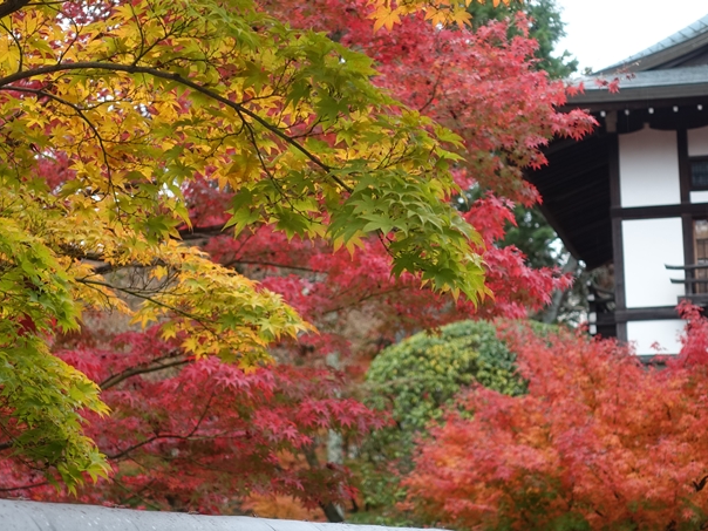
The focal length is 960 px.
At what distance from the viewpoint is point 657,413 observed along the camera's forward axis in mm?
9997

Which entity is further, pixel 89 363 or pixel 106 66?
pixel 89 363

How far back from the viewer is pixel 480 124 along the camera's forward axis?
8.14m

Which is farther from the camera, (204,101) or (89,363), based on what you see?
(89,363)

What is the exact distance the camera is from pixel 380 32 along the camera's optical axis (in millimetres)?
8404

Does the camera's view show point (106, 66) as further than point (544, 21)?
No

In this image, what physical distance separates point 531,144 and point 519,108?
0.33 metres

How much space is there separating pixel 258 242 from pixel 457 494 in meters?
4.87

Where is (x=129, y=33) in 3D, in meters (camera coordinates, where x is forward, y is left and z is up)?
(4.28, 1.00, 1.03)

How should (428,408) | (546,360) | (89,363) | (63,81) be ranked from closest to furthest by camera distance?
1. (63,81)
2. (89,363)
3. (546,360)
4. (428,408)

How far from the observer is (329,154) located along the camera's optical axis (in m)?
4.37

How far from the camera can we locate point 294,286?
8649 mm

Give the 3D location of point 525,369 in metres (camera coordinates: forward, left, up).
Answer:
(11.88, -2.13, -1.29)

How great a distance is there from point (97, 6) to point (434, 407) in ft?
43.6

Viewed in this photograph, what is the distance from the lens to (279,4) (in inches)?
289

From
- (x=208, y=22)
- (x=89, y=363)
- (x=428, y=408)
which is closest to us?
(x=208, y=22)

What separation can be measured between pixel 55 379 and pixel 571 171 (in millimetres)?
12252

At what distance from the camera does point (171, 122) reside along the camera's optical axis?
4.88m

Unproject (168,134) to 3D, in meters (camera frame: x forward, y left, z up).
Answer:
(4.49, 0.87, 0.61)

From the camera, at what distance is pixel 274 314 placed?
6.16 m

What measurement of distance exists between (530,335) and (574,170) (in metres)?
4.70

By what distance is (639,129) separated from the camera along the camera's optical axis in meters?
13.7

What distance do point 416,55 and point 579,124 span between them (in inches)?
75.8
